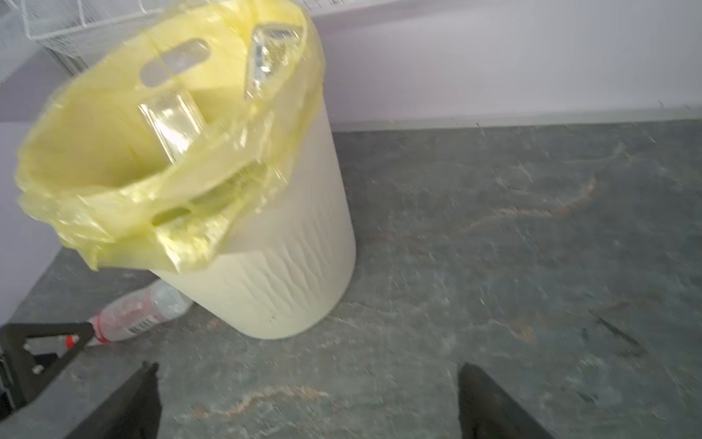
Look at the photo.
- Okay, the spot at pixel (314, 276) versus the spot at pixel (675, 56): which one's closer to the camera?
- The spot at pixel (314, 276).
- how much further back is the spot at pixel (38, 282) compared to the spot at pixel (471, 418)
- 50.1cm.
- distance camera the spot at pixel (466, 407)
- 9.8cm.
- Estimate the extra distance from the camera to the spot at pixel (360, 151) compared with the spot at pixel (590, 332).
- 20.8cm.
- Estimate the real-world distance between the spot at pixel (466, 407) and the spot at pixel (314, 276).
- 28.5cm.
